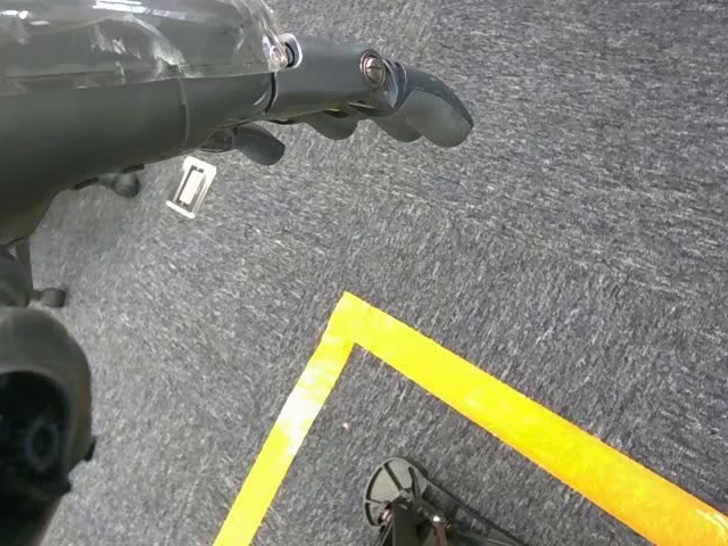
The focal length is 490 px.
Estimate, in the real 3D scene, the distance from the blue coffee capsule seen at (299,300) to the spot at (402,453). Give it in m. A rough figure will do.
not visible
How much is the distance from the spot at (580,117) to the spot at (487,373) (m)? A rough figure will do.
0.32 meters
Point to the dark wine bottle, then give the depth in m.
no dark wine bottle visible
